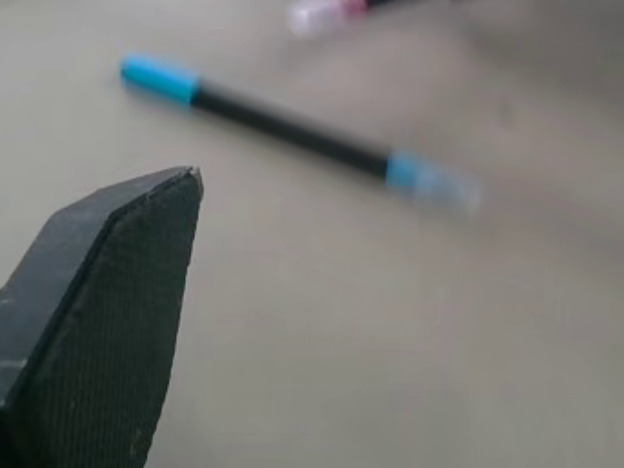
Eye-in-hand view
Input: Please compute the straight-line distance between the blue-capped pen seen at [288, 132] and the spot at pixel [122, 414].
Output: Around 208 mm.
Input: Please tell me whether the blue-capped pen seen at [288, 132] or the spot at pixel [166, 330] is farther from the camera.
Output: The blue-capped pen seen at [288, 132].
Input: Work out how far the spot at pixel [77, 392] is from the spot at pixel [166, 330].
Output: Around 21 mm.
